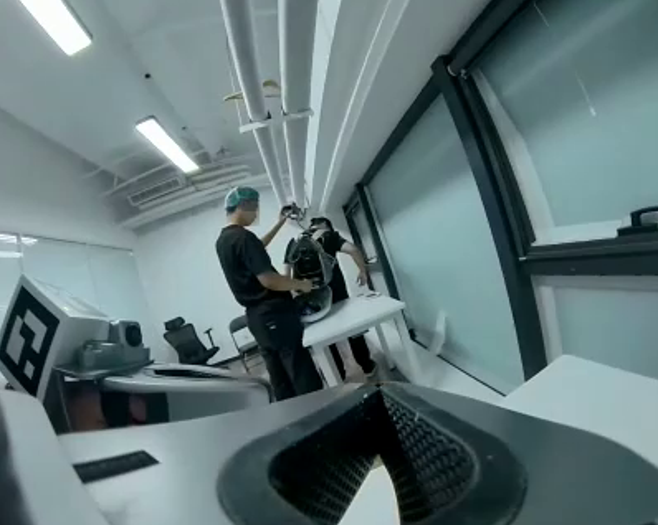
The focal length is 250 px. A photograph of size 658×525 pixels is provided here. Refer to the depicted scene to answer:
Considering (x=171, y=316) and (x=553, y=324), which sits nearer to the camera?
(x=553, y=324)

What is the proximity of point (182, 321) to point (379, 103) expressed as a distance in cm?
425.0

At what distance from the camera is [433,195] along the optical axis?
132.7 centimetres

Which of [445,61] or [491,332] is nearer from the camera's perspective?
[445,61]

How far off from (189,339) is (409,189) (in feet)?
12.636

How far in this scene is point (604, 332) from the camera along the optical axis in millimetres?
505

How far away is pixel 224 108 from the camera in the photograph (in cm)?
271.7

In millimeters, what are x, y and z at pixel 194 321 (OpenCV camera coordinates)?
(-2289, 963, 4052)

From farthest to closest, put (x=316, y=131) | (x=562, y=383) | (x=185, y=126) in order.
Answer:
(x=185, y=126) > (x=316, y=131) > (x=562, y=383)

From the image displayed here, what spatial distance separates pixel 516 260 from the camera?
76.4 centimetres

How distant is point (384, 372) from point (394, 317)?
97.9 cm

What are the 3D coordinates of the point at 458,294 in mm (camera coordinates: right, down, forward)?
(783, 198, 1374)

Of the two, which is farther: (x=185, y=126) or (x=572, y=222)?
(x=185, y=126)

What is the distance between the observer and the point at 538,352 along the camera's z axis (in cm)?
77.6

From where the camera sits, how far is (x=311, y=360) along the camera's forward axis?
151.6 cm

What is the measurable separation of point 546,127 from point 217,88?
9.867 feet

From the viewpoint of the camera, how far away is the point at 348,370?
231.0cm

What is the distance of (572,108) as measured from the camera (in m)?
0.427

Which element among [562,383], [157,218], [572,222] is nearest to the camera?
[562,383]

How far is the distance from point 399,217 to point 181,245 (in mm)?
3782

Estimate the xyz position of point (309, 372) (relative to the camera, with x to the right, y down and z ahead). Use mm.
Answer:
(-132, 677, 1489)

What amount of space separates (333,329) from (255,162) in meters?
3.325

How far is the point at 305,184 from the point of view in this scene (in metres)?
2.651
